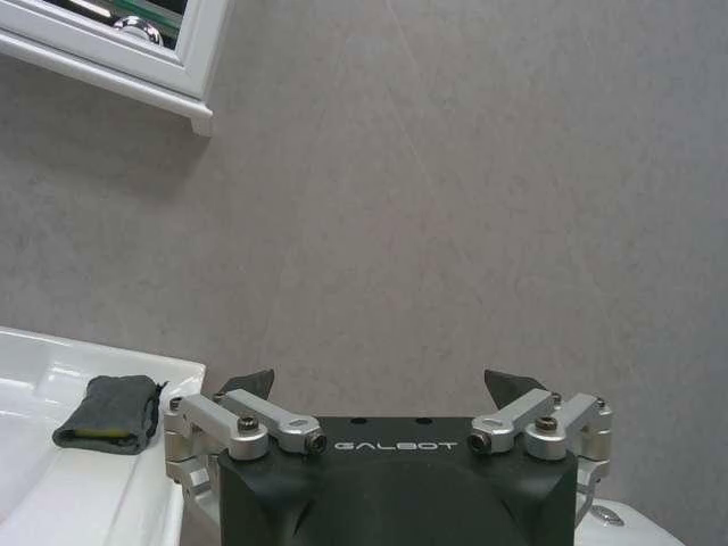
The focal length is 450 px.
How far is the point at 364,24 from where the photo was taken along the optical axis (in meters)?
0.71

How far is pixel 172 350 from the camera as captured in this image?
71.8cm

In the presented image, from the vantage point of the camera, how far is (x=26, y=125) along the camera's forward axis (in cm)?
64.3
